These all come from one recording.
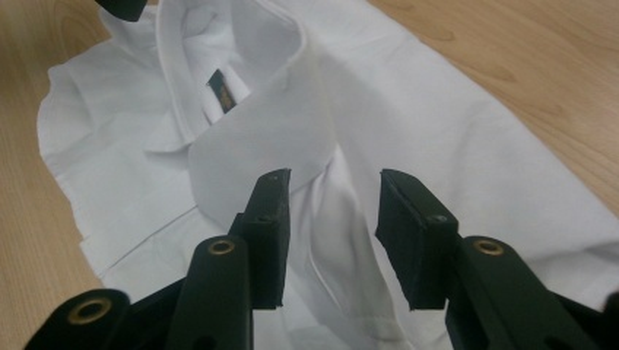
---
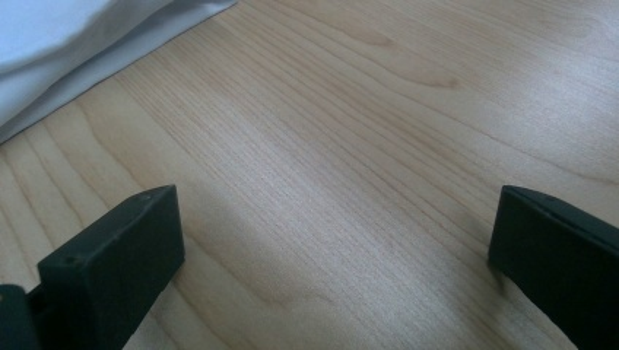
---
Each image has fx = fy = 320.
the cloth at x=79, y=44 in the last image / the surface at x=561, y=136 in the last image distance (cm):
18
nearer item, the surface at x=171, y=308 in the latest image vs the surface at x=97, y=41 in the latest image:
surface at x=171, y=308 in the latest image
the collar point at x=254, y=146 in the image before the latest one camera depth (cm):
19
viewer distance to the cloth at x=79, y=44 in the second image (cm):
11
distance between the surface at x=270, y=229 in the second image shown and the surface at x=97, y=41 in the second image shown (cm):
10
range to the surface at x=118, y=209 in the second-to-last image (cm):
19
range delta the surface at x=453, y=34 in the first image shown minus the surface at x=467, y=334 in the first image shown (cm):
16
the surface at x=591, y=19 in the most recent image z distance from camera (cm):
15
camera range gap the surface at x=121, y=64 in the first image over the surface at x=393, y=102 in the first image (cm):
5
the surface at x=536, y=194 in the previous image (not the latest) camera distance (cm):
17
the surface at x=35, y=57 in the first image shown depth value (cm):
27
